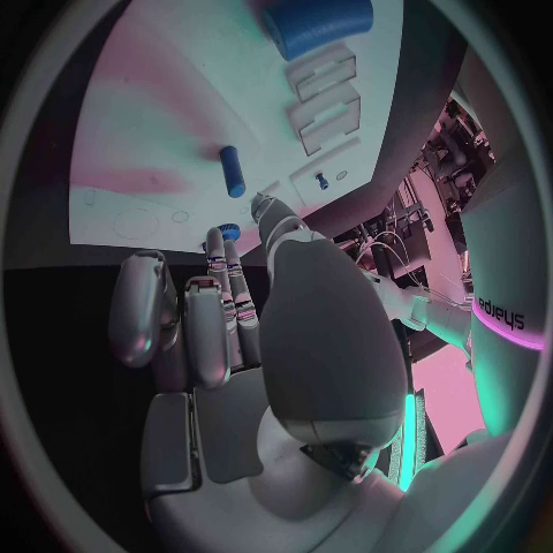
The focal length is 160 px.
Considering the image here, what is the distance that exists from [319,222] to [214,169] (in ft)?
1.166

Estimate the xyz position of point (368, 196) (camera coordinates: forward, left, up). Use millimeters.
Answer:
(371, -273, 182)

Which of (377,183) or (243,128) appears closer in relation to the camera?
(243,128)

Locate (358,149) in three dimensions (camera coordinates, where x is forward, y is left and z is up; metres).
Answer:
(0.181, -0.129, 0.152)

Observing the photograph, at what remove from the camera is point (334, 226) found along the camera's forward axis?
0.521 meters

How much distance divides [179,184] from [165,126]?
6.3 cm

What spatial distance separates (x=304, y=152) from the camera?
0.169 m

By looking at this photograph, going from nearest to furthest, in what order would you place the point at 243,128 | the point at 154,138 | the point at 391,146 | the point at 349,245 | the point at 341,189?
the point at 154,138, the point at 243,128, the point at 391,146, the point at 341,189, the point at 349,245

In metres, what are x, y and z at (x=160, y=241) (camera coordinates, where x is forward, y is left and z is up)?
(0.209, 0.181, 0.045)

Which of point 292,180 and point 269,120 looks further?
point 292,180

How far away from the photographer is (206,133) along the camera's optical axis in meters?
0.106

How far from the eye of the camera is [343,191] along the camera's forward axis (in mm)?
295

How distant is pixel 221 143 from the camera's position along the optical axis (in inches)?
4.78

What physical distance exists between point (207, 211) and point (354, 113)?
0.205 meters

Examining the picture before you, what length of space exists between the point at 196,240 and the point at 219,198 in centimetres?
9.9

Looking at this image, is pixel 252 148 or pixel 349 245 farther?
pixel 349 245

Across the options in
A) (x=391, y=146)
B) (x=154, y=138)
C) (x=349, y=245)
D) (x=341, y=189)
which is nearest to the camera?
(x=154, y=138)

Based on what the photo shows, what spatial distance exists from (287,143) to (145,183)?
15.6cm

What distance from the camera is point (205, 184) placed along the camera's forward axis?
160 mm

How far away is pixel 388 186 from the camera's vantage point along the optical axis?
0.350m

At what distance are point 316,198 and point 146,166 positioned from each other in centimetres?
27.4

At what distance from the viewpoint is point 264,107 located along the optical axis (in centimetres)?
10.4

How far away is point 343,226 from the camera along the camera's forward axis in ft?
1.856
